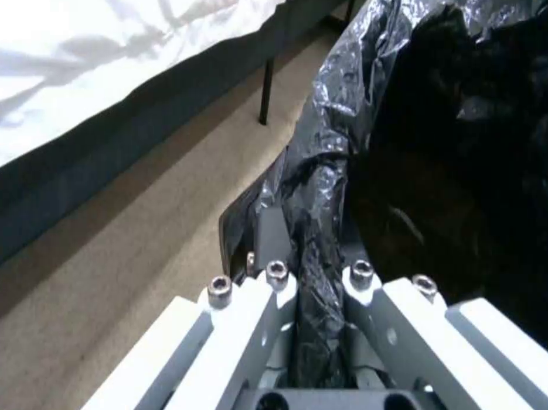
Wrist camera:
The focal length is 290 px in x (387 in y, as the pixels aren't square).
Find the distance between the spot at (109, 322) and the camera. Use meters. 0.482 meters
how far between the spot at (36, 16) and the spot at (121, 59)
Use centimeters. 8.7 centimeters
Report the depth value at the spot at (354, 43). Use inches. 5.3 inches
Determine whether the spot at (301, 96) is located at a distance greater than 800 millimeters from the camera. yep
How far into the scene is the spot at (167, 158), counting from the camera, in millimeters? 743 millimeters
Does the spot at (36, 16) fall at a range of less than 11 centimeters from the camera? nope
